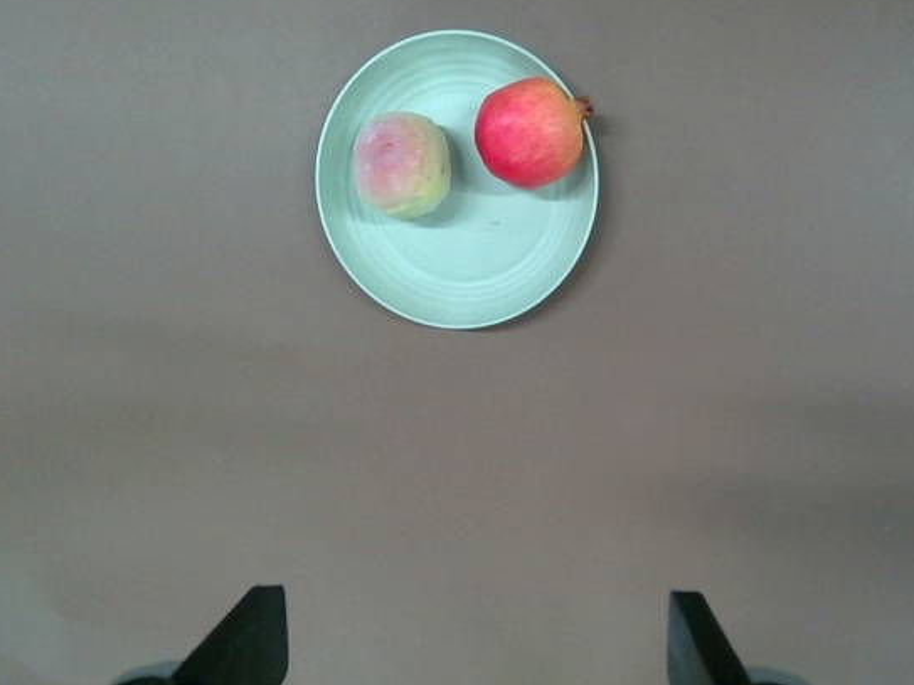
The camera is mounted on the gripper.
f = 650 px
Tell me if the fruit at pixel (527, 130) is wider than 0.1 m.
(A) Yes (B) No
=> (B)
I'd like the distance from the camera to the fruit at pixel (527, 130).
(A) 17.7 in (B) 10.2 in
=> (A)
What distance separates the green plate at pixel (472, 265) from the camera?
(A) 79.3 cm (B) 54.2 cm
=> (B)
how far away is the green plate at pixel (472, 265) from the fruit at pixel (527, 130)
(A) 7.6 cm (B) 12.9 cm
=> (B)
